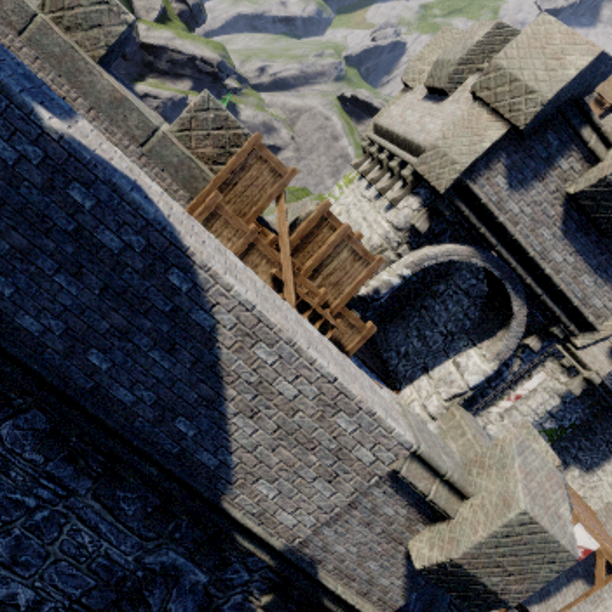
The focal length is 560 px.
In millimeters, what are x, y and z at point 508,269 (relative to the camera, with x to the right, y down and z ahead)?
(4205, -836, 12068)

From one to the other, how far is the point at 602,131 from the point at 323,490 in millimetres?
8434

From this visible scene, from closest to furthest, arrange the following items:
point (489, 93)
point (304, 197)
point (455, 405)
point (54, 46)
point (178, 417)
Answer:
point (178, 417), point (54, 46), point (489, 93), point (455, 405), point (304, 197)

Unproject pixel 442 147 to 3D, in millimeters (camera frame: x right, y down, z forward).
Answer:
(2627, -3137, 10847)

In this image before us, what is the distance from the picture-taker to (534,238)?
11.6 m

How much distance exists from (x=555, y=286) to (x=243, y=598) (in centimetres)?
846

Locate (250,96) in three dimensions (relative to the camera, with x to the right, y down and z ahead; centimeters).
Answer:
(-773, -2888, 7355)

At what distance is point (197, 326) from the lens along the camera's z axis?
22.7 ft

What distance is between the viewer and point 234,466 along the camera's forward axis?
25.8 ft

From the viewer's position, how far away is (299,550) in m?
8.66

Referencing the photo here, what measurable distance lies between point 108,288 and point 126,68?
208ft

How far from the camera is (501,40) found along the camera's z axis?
12.0 m

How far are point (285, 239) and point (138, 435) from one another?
4453mm

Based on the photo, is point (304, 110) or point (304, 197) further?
point (304, 110)

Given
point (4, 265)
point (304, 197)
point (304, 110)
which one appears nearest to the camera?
point (4, 265)

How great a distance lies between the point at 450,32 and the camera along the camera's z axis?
14.6m

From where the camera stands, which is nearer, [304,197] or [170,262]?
[170,262]

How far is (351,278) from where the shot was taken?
1121 centimetres

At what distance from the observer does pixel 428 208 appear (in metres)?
11.4

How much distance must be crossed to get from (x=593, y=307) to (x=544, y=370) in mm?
14540

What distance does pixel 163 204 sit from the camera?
21.8ft

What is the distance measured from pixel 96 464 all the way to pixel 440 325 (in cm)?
976

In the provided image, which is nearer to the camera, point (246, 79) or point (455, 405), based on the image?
point (455, 405)
